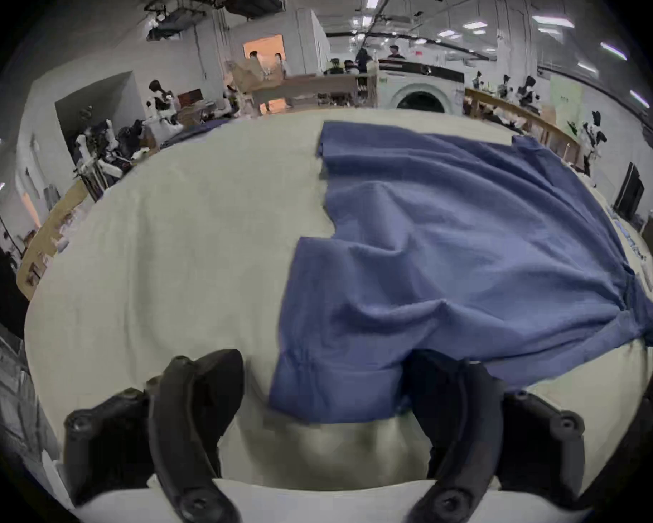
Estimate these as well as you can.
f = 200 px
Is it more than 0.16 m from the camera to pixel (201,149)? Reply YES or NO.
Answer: YES
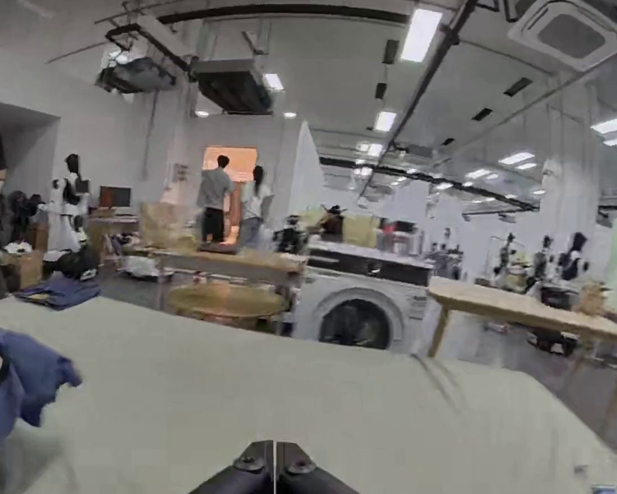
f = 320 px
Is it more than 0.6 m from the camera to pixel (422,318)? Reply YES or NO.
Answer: YES
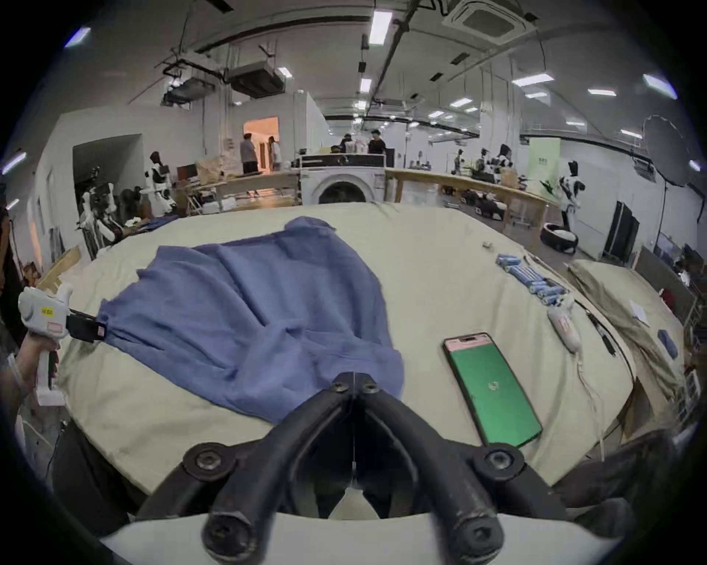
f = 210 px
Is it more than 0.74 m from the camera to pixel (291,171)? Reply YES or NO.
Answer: YES
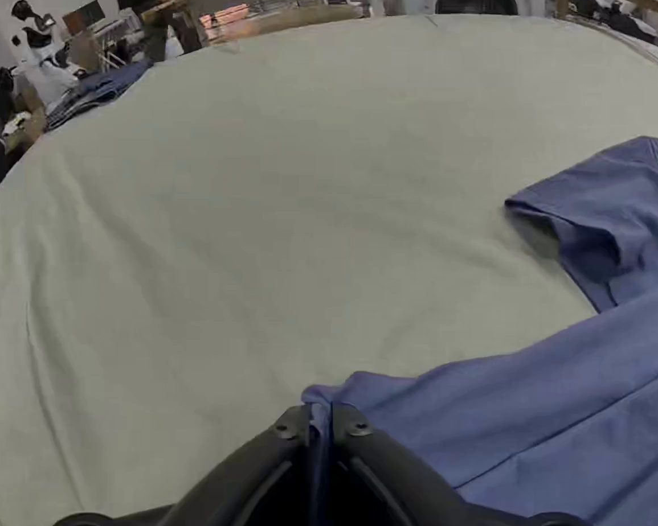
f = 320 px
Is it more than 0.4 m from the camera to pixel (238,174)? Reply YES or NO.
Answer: NO
